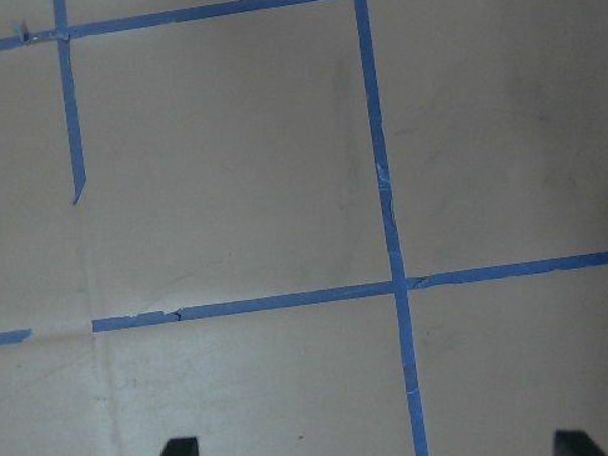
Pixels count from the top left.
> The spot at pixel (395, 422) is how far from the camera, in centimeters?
about 45.7 cm
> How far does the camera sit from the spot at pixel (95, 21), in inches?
about 19.0 in
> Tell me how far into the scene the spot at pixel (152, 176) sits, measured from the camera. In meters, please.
about 0.476 m
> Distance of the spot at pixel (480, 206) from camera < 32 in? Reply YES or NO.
YES
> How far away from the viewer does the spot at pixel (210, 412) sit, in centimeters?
about 47.0 cm
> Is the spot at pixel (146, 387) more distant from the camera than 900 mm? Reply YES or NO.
NO
